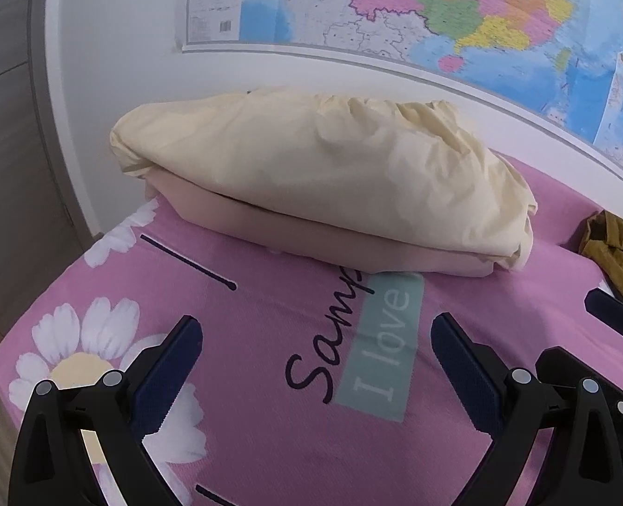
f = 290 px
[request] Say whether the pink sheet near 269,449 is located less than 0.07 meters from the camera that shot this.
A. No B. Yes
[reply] A
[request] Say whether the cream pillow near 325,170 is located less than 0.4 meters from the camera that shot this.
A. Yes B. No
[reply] A
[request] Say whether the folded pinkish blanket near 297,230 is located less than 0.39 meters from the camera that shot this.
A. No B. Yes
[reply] B
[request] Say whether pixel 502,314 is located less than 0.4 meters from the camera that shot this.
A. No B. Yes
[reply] B
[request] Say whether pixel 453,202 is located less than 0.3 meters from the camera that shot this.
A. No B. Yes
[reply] B
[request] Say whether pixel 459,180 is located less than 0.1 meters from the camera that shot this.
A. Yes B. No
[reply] B
